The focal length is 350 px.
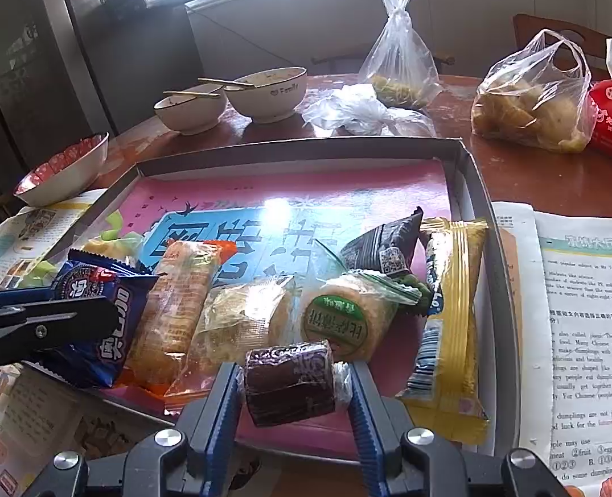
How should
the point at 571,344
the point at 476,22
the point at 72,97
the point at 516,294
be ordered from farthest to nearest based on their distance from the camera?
the point at 476,22 → the point at 72,97 → the point at 516,294 → the point at 571,344

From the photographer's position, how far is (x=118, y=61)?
0.822m

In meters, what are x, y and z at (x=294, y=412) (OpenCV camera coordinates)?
(-0.004, 0.052, 0.103)

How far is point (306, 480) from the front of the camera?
120 millimetres

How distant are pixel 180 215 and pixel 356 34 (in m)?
1.118

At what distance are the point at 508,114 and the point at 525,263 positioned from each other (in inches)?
7.86

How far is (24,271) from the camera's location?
285mm

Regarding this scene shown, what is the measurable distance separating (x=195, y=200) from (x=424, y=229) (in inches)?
7.80

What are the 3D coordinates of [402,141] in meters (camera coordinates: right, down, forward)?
(0.073, -0.082, 0.252)

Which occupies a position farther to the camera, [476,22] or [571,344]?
[476,22]

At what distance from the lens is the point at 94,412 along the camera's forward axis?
0.511 feet

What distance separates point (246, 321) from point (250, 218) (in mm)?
124

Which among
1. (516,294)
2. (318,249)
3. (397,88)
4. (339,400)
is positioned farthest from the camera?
(397,88)

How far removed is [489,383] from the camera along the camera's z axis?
11.8cm

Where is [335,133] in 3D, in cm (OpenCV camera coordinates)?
(3.4, -13.4, 39.0)

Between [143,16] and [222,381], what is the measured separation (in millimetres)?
1217

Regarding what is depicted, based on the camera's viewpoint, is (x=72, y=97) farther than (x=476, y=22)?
No

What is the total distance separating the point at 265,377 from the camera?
104 mm

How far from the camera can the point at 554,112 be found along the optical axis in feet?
0.894

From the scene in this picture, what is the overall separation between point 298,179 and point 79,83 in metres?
0.831

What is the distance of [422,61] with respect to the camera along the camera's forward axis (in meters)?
0.373

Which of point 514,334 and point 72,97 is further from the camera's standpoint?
point 72,97

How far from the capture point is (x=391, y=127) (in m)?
0.290
